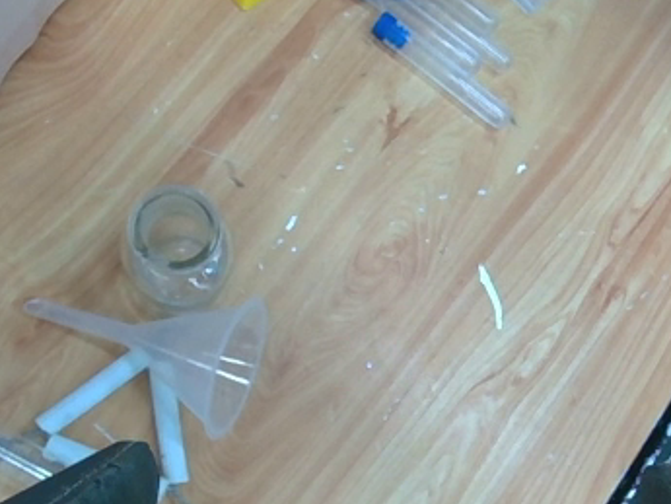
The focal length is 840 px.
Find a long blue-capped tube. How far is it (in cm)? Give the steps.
Position in the image: (401, 43)
Edges: (377, 19), (510, 123)
Span in pixels = sqrt((510 - 377)^2 + (123 - 19)^2) = 169 px
Actual span ≈ 8.7 cm
Distance from the camera = focal length * actual span / span in pixels = 840 * 8.7 / 169 = 43.2 cm
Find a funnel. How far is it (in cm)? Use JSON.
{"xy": [207, 345], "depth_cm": 36.6}
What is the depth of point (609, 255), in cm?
44.6
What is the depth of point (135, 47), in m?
0.402
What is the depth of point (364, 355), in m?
0.408
